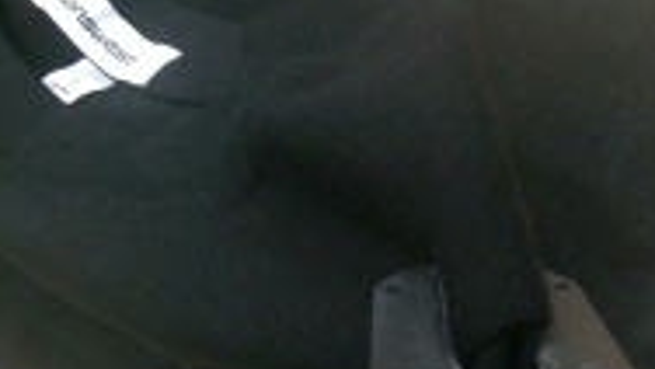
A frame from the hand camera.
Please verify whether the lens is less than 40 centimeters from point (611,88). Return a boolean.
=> True
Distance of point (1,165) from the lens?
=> 19.8 centimeters
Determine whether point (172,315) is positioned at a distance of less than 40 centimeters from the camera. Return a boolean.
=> True
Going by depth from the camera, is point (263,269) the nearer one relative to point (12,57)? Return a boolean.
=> True
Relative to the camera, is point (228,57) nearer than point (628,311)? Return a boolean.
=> False
